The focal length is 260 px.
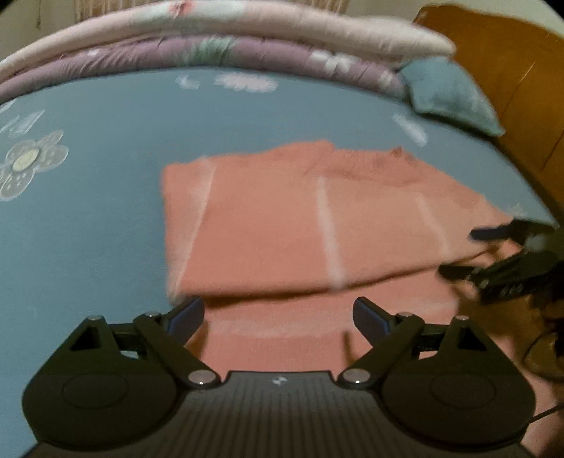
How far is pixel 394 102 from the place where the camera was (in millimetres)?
671

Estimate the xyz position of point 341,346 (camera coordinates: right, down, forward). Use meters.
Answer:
(0.043, 0.074, 0.165)

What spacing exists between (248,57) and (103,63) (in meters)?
0.416

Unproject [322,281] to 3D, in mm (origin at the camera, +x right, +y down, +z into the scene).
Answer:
(32, 32, 191)

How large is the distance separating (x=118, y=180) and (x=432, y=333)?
29.7 centimetres

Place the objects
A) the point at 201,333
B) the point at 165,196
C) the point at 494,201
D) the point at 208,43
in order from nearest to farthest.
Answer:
1. the point at 201,333
2. the point at 165,196
3. the point at 494,201
4. the point at 208,43

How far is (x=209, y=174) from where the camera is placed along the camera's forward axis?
0.242 metres

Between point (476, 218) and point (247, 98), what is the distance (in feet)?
1.428

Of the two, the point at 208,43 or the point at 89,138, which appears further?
the point at 208,43

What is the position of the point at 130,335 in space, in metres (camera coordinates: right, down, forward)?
(-0.057, 0.037, 0.084)

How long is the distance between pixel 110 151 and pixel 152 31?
0.512 metres

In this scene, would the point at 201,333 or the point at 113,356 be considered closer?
the point at 113,356

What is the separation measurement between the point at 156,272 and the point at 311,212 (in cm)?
14.0

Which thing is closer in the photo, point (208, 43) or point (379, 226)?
point (379, 226)

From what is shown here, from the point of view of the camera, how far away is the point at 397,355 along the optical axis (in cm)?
6.9

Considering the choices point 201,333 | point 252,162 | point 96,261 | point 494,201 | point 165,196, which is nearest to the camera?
point 201,333

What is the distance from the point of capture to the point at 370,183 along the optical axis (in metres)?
0.286

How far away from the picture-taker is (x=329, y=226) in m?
0.225

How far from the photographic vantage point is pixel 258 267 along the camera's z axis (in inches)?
7.28

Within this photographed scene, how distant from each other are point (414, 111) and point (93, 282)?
2.794 ft

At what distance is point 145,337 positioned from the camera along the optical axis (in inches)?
3.01

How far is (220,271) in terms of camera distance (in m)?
0.174

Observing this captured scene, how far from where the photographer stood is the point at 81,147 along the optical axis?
0.889ft
